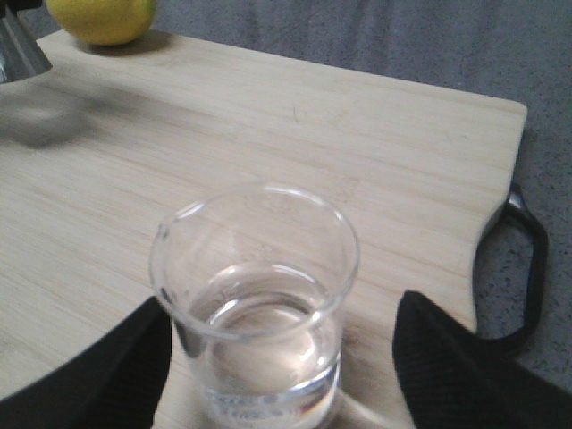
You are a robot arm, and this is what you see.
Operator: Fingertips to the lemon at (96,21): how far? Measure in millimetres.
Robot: The lemon at (96,21) is 296 millimeters away.
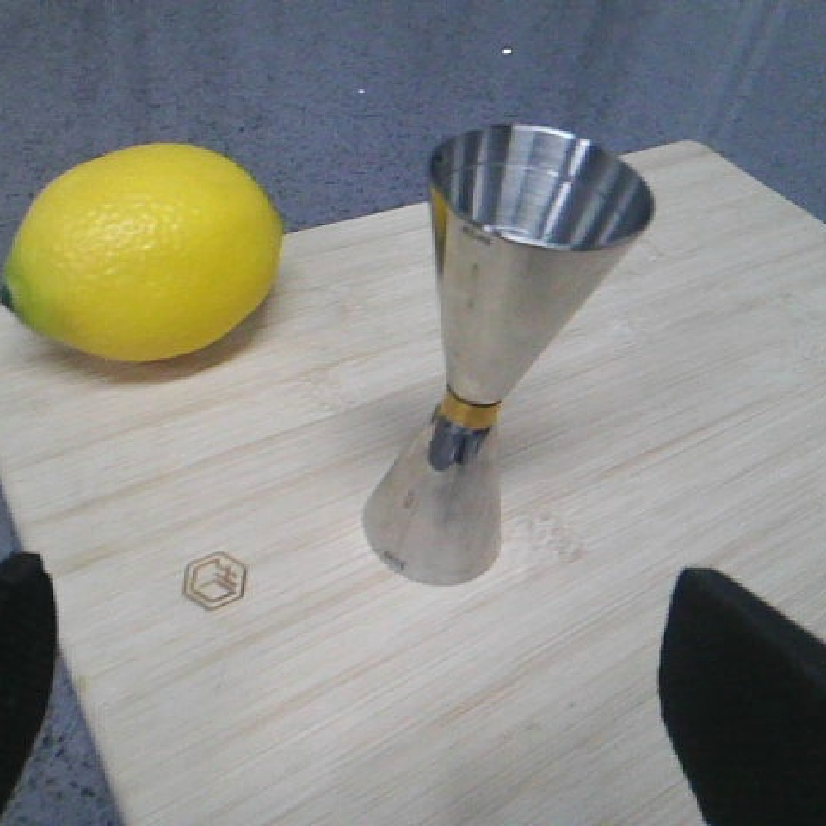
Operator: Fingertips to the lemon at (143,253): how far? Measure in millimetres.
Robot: The lemon at (143,253) is 158 millimeters away.
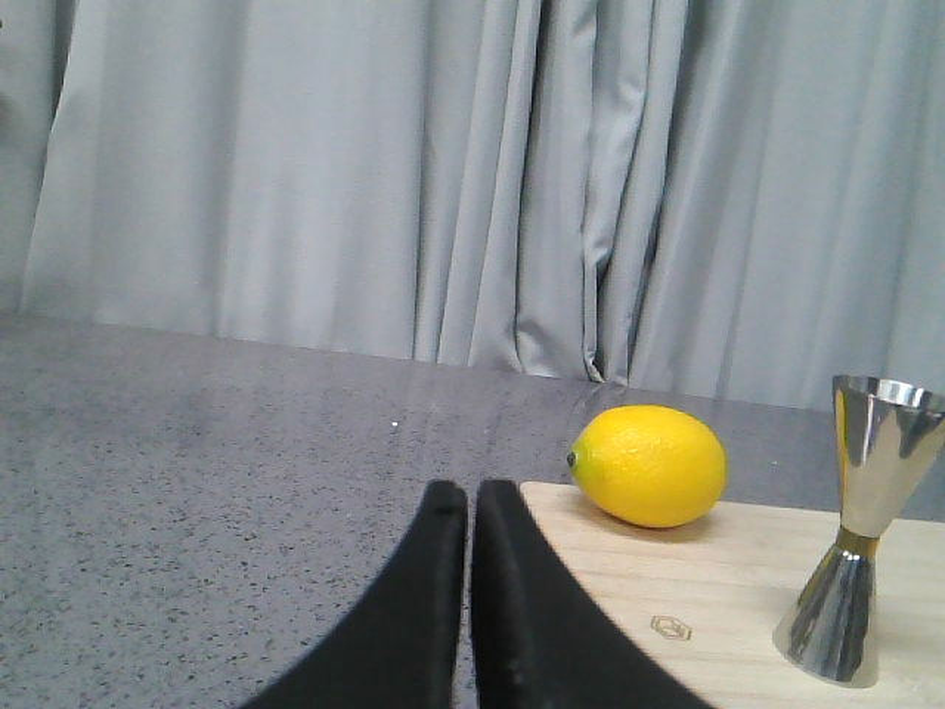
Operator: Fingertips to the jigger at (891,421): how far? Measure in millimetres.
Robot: The jigger at (891,421) is 224 millimeters away.
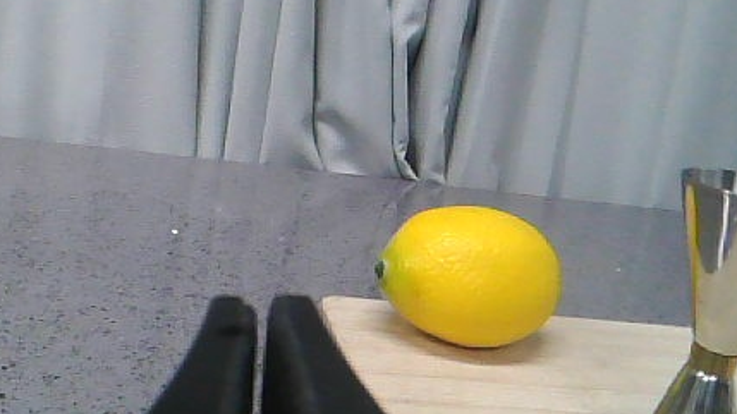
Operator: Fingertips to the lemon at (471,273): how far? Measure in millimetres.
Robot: The lemon at (471,273) is 277 millimeters away.
